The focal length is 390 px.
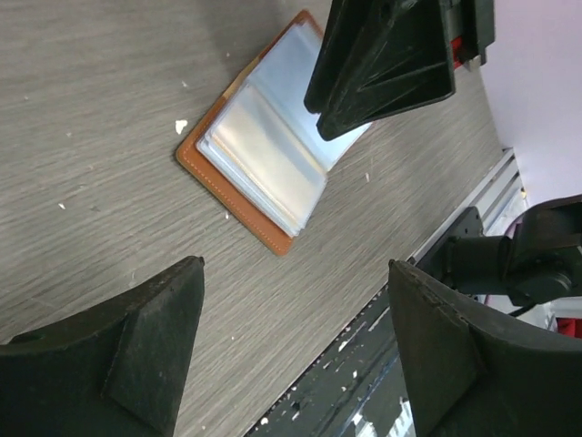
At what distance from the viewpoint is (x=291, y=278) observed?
28.9 centimetres

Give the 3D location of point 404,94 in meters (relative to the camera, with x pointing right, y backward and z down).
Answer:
(0.066, -0.227, -0.072)

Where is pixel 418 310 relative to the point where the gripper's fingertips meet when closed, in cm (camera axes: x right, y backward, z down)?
(3.3, 4.4, 0.6)

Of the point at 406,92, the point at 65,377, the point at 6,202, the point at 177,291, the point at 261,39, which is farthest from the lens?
the point at 261,39

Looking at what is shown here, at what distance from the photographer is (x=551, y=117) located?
58.0 centimetres

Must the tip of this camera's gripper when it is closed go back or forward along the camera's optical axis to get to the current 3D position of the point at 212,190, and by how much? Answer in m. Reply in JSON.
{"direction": "forward", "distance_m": 0.098}

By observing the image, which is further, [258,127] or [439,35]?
[258,127]

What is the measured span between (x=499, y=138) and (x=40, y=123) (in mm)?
652

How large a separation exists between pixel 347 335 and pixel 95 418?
0.895 ft

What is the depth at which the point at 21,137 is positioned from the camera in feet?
0.614

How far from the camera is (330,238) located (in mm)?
321

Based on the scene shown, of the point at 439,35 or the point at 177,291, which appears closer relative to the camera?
the point at 177,291

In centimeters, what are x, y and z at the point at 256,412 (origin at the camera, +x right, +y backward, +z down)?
(-2.2, -25.6, 12.7)

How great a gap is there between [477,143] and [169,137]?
462 millimetres

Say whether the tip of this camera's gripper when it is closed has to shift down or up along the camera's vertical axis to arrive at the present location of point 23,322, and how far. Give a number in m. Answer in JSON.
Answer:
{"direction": "down", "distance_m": 0.028}

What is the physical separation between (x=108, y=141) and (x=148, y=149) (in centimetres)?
2.2

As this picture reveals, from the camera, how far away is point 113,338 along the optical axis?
0.078 m

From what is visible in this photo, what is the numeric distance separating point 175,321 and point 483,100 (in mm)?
602

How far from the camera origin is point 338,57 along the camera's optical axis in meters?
0.232

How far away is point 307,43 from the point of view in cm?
28.2

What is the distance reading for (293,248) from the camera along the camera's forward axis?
0.961 feet

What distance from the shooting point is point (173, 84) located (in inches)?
9.55

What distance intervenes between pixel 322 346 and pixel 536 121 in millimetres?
525

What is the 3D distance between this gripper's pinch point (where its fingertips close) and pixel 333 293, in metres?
0.175

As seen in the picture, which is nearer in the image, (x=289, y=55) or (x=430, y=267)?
(x=289, y=55)

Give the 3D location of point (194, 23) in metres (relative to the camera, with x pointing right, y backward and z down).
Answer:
(-0.063, -0.257, -0.127)

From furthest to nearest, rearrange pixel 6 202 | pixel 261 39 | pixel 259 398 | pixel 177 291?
pixel 261 39
pixel 259 398
pixel 6 202
pixel 177 291
